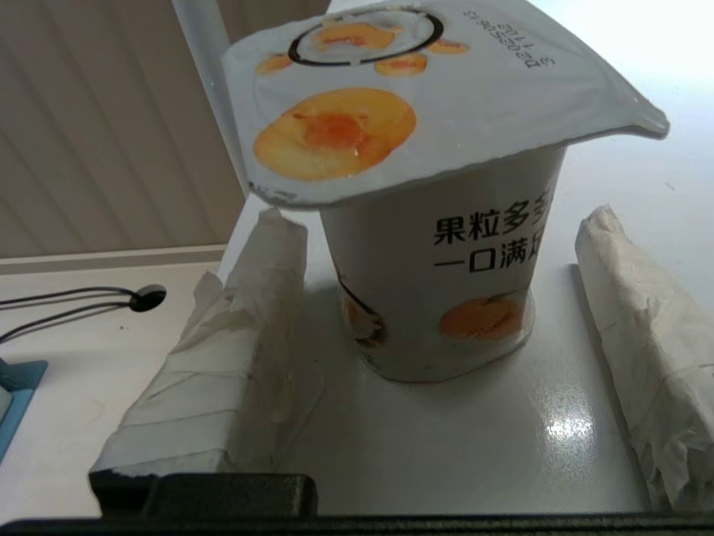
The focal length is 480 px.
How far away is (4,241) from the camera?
876 mm

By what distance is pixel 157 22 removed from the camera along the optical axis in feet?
1.913

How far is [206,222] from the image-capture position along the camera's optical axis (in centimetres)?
83.8

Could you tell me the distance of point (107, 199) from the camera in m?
0.806

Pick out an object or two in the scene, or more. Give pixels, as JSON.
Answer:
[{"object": "cup", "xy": [438, 298]}, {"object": "mini fridge", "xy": [446, 447]}]

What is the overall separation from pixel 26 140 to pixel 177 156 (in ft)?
0.653

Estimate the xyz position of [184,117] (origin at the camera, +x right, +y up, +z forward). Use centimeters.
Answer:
(-23.4, 20.6, 68.4)

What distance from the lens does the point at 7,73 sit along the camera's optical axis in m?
0.639

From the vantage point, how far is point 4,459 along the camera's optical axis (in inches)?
23.71

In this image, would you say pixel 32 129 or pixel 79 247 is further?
pixel 79 247

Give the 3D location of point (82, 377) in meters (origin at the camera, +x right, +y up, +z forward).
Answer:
(-0.351, -0.140, 0.655)

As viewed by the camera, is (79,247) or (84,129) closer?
(84,129)

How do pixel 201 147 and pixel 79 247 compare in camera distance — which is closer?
pixel 201 147

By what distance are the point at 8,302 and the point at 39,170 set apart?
0.200 m

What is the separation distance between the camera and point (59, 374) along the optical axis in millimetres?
665

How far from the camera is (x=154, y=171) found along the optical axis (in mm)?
761

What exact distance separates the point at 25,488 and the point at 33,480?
1.0 cm

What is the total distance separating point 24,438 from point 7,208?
39.7cm
